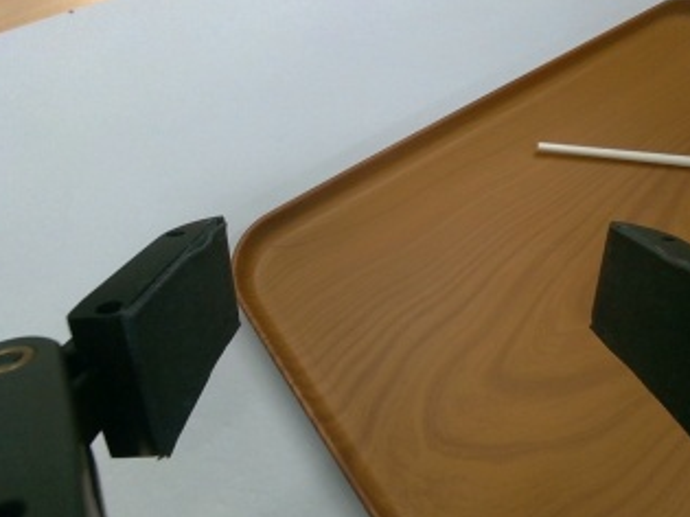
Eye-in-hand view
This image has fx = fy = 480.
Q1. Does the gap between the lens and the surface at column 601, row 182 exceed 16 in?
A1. no

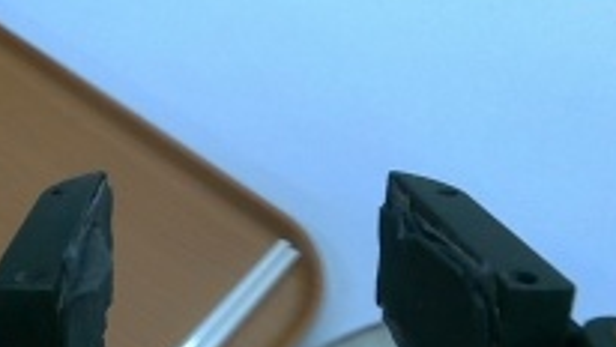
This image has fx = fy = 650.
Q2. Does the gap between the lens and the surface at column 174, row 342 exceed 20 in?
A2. no

